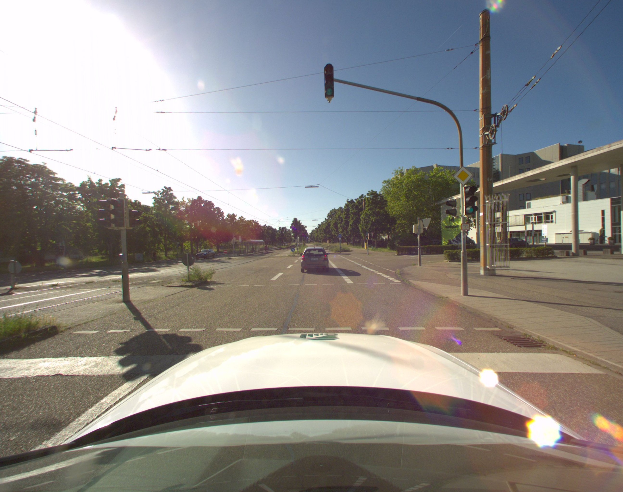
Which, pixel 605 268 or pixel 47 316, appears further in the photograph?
pixel 605 268

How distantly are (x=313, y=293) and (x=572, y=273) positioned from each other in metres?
11.8

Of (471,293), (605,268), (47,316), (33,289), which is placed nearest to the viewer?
(47,316)

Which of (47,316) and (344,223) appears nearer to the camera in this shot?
(47,316)

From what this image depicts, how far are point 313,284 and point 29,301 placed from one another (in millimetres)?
9588

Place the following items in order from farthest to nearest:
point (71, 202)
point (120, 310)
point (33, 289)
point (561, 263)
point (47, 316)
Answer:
1. point (71, 202)
2. point (561, 263)
3. point (33, 289)
4. point (120, 310)
5. point (47, 316)

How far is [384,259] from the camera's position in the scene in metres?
23.8

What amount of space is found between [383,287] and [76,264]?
44.5m

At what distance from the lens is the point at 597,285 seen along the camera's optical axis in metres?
7.26

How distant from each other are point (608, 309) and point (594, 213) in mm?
58982

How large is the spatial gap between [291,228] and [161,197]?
25222mm

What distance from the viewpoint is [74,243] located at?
93.1ft

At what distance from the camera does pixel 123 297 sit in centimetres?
778

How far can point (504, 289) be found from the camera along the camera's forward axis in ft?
23.8

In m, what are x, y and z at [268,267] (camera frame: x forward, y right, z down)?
(18.24, -3.74, 1.78)

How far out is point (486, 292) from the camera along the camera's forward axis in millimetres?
7130

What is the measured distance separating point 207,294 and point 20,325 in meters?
4.16

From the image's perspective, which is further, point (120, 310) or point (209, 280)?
point (209, 280)

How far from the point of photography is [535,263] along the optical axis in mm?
15522

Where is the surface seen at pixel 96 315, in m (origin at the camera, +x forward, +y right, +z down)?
(5.67, -5.35, 1.70)

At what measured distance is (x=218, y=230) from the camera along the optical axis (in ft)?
225

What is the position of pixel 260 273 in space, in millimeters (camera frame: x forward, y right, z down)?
(14167, -3362, 1727)

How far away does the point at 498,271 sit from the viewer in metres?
11.9
